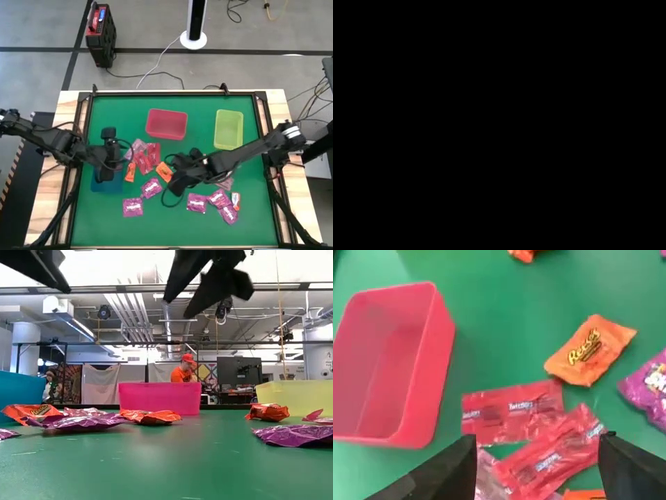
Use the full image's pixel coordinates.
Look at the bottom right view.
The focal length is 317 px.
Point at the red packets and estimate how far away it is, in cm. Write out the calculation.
Location: (532, 458)
Endpoints: (507, 491), (598, 422)
Size in pixels = √((598 − 507)² + (491 − 422)²) = 114 px
Physical size ≈ 10.7 cm
Distance from the camera = focal length × physical size / size in pixels = 317 × 10.7 / 114 = 29.8 cm
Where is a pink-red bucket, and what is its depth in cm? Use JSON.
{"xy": [382, 371], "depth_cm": 40.8}
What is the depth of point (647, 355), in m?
0.310
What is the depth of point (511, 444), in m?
0.317
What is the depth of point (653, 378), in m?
0.291
